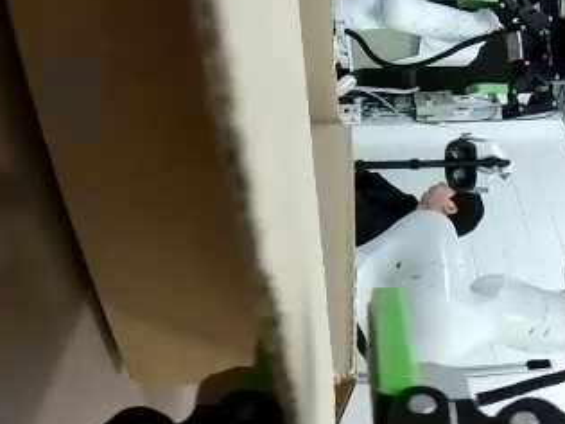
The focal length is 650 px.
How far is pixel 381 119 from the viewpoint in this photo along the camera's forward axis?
5384 mm

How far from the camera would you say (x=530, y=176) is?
445.5cm

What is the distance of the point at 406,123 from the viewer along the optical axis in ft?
17.286

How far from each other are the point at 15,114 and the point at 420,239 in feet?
2.723

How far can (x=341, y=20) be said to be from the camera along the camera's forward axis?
1943 mm

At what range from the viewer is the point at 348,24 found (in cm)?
194.1

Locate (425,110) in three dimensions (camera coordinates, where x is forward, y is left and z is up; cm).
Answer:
(519.6, -117.2, 82.3)

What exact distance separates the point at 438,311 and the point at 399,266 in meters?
0.091

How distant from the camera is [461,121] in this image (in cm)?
503.0

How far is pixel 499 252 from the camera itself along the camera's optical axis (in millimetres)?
3941

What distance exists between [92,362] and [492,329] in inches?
31.39

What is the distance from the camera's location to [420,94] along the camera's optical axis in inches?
209.52

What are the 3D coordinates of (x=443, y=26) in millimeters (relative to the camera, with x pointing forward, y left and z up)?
(1816, -472, 542)

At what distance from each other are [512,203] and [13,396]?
14.398 feet

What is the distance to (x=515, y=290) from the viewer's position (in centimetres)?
97.0

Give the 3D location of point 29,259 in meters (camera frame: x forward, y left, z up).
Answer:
(0.220, 0.090, -0.018)
